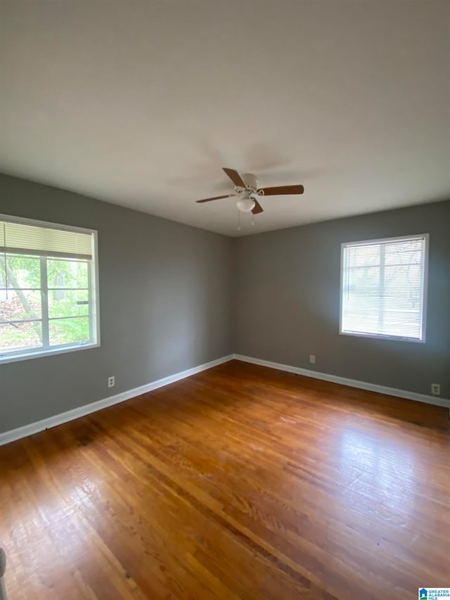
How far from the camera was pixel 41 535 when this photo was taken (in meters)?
1.50

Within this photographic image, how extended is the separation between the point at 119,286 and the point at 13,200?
1334mm

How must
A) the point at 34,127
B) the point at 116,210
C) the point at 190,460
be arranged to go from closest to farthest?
1. the point at 34,127
2. the point at 190,460
3. the point at 116,210

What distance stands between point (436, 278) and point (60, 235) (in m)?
4.49

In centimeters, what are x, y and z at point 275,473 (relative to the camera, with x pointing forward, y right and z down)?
(201, 41, 142)

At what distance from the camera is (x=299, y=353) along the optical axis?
14.0 feet

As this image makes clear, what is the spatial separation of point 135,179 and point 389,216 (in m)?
3.29

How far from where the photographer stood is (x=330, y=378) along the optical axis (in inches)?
155

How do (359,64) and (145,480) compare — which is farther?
(145,480)

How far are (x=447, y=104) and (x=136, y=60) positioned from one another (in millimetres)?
1738

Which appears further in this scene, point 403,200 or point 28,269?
point 403,200

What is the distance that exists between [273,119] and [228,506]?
102 inches

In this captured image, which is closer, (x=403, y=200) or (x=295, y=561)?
(x=295, y=561)

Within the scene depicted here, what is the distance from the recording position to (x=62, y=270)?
2.77 meters

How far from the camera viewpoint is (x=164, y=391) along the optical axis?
3.60m

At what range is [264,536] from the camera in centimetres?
149

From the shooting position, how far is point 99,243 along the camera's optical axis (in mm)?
3002

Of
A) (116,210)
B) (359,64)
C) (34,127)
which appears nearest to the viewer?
(359,64)

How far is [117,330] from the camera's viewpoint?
127 inches

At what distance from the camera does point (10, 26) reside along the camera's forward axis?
3.43 feet

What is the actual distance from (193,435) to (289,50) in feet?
9.73

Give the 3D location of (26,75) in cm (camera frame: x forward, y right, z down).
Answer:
(127, -103, -116)

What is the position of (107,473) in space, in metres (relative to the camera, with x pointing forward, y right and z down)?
(2.00, -0.95, 1.41)
